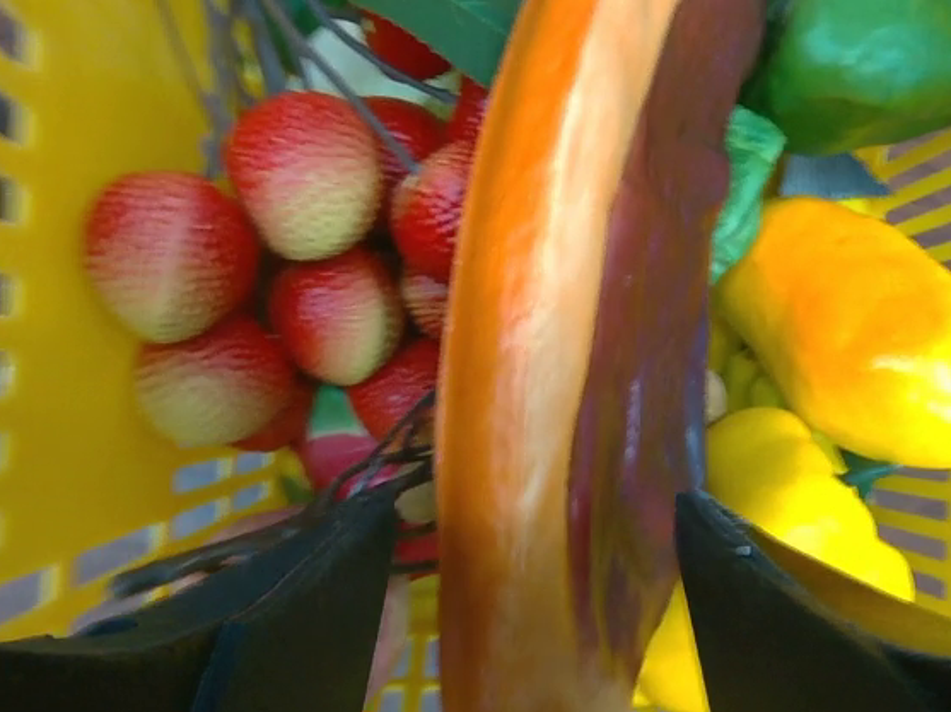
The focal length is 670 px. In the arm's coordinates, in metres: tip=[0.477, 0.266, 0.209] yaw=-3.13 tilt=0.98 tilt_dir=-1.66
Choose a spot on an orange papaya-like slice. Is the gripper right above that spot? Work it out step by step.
Orange papaya-like slice: pixel (560, 342)
Where the gripper would land: (531, 501)
Offset right in the image ~ -0.002 m
Offset up in the image ~ 0.026 m
Image right, in the arm's axes = (cos(yaw), sin(yaw)) = (cos(-3.13), sin(-3.13)) = (-1.000, -0.012)
Image up, in the arm's axes = (-sin(yaw), cos(yaw)) = (0.012, -1.000)
Move = offset right * image right + offset up * image up = -0.002 * (-1.000, -0.012) + 0.026 * (0.012, -1.000) = (0.002, -0.026) m
New position = tip + move = (0.477, 0.266) + (0.002, -0.026) = (0.479, 0.240) m
Distance to move = sqrt(0.002**2 + (-0.026)**2) = 0.026 m
Lined up (within 0.02 m)? 0.026 >= 0.02, so no
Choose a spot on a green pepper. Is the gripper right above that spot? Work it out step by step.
Green pepper: pixel (883, 58)
Where the gripper would land: (531, 501)
Offset right in the image ~ 0.111 m
Offset up in the image ~ 0.132 m
Image right, in the arm's axes = (cos(yaw), sin(yaw)) = (cos(-3.13), sin(-3.13)) = (-1.000, -0.012)
Image up, in the arm's axes = (-sin(yaw), cos(yaw)) = (0.012, -1.000)
Move = offset right * image right + offset up * image up = 0.111 * (-1.000, -0.012) + 0.132 * (0.012, -1.000) = (-0.109, -0.133) m
New position = tip + move = (0.477, 0.266) + (-0.109, -0.133) = (0.368, 0.133) m
Distance to move = sqrt((-0.109)**2 + (-0.133)**2) = 0.172 m
Lined up (within 0.02 m)? 0.172 >= 0.02, so no
